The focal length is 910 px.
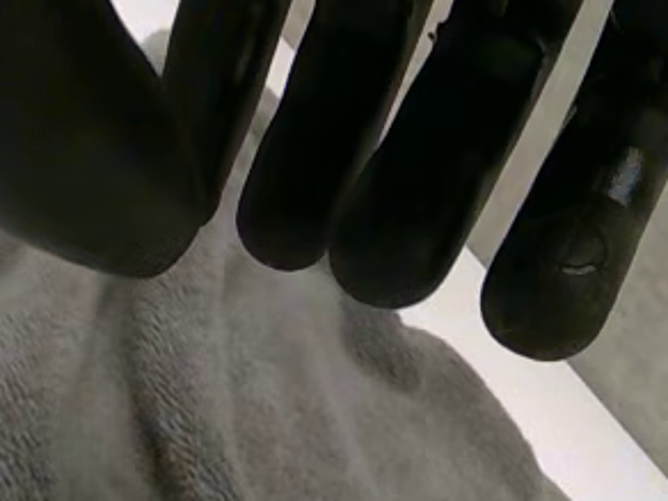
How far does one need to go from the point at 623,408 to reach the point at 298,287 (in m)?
0.349

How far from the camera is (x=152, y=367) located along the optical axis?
0.287 m

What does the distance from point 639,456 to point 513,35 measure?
58.2cm

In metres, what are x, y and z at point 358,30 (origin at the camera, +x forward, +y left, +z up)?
(0.146, -0.003, 0.034)

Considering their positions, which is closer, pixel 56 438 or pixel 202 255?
pixel 56 438

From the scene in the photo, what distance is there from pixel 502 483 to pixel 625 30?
35.2 centimetres

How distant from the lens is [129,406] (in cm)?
27.8

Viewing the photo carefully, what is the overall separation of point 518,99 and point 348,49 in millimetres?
31

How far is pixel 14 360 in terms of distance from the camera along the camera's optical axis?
246 mm

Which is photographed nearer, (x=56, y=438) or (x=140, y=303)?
(x=56, y=438)

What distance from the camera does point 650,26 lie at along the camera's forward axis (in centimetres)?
11.6

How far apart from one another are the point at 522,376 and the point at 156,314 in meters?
0.366

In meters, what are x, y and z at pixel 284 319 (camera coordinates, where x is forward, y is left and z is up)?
(0.394, 0.022, -0.030)

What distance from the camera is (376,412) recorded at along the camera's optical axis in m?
0.406

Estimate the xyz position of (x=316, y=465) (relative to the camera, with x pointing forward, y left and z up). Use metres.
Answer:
(0.342, 0.007, -0.083)

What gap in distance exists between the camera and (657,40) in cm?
11.7

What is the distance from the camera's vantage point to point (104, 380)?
0.906 feet

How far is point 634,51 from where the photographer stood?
120mm

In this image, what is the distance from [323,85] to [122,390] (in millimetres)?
166

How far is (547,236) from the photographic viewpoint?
0.115m
